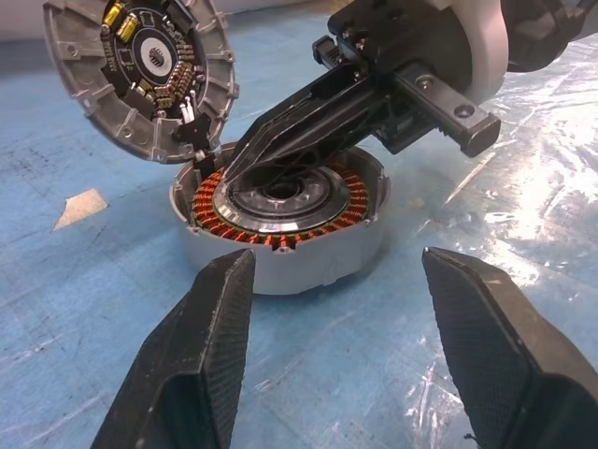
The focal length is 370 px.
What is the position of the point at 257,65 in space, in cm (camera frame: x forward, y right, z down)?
(41.9, -5.1, -18.5)

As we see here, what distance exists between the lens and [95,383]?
4.79 inches

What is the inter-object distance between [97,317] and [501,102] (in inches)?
13.61

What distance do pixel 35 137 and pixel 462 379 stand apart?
32.9 cm

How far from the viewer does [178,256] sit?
170mm

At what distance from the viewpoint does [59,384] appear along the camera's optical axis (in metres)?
0.122

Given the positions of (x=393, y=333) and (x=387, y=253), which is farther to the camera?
(x=387, y=253)

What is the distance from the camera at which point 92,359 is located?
12.9 centimetres

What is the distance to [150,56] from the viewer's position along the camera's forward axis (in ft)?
0.507

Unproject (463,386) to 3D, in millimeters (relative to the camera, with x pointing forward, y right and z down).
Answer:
(83, 37, 37)

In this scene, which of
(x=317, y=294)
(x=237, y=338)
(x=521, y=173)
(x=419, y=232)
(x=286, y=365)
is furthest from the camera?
(x=521, y=173)

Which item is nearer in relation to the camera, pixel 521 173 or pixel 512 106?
pixel 521 173

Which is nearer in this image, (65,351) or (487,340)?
(487,340)

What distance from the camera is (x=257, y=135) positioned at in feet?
0.498

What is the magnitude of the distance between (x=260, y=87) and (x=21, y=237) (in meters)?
0.245

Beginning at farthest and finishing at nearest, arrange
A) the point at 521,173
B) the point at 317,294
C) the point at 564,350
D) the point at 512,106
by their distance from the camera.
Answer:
1. the point at 512,106
2. the point at 521,173
3. the point at 317,294
4. the point at 564,350

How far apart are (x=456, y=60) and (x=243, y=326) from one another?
12.4cm

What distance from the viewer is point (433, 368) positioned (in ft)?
0.417

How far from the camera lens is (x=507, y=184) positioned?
21.9cm

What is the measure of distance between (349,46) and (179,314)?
0.393 ft

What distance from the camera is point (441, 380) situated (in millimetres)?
123

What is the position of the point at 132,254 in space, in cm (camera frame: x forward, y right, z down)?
(17.2, -8.0, 1.4)

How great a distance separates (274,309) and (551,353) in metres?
0.102
